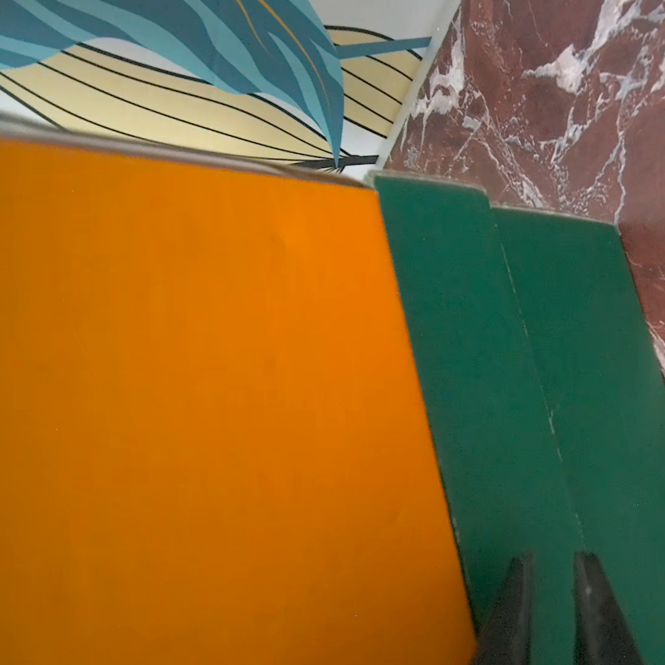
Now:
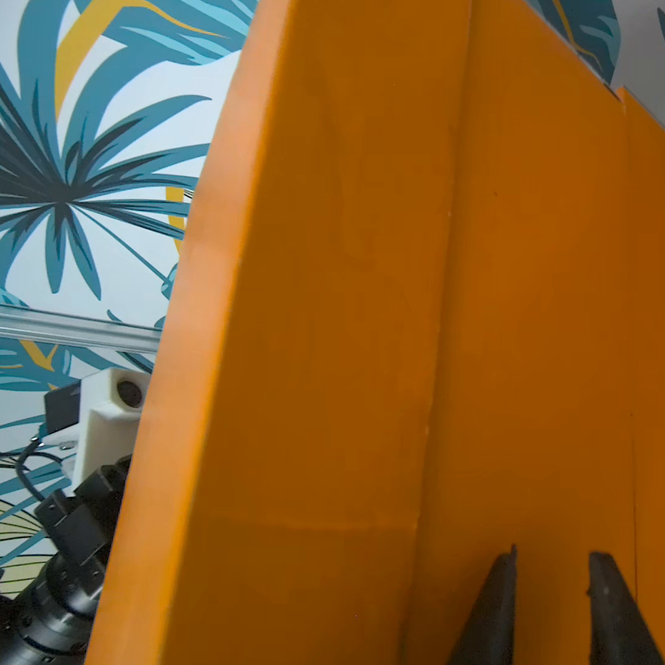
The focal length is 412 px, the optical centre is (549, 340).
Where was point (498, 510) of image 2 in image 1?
out of view
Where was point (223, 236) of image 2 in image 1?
out of view
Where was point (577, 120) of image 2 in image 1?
out of view
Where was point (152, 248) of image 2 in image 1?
out of view
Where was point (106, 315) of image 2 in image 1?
out of view
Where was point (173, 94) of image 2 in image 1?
out of view
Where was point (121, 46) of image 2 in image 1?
out of view
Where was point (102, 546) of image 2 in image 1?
out of view
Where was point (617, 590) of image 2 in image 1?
on the gripper
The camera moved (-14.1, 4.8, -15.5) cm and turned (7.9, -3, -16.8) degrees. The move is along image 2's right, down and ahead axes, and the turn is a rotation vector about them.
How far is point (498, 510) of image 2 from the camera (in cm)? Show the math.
Same point in image 1: out of view, so can't triangulate
Depth ≈ 10.1 cm
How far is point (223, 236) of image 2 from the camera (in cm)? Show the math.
Same point in image 1: out of view, so can't triangulate
Depth ≈ 7.7 cm
